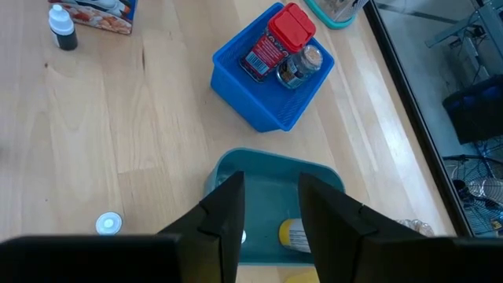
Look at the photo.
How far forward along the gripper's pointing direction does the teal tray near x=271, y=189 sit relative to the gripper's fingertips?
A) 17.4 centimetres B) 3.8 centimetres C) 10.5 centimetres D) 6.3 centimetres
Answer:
A
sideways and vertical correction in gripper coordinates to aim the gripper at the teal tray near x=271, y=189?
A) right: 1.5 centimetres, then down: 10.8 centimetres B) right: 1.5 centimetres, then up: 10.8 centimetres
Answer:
A
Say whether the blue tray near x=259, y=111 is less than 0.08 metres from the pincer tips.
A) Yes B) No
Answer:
B
